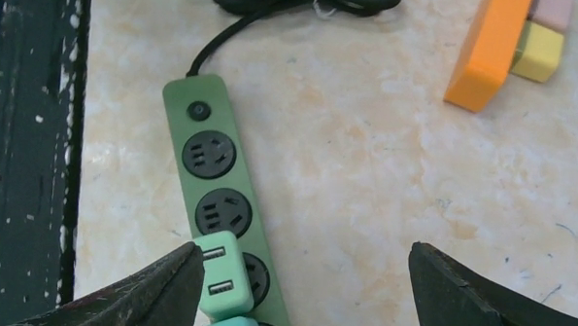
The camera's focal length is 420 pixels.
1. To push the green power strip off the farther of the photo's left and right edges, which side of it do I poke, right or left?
Left
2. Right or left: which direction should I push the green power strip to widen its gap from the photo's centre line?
Left
